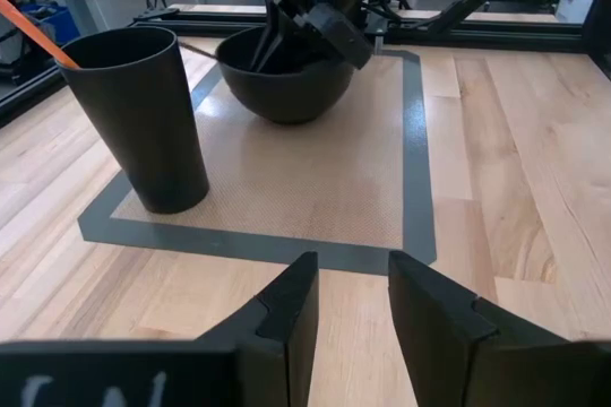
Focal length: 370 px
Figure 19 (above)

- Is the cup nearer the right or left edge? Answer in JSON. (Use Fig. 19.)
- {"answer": "left"}
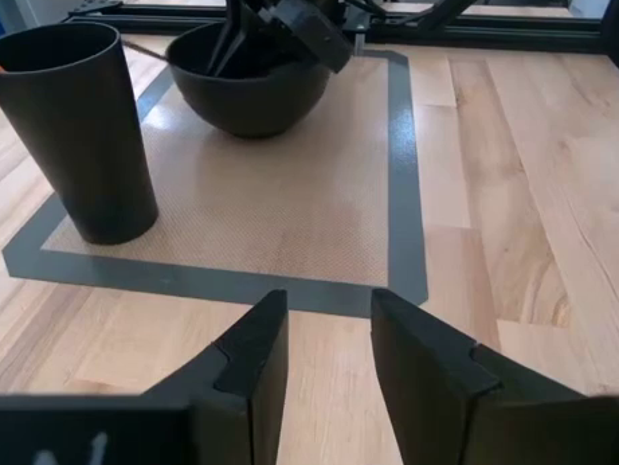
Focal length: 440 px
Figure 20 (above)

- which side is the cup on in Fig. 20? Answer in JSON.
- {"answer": "left"}
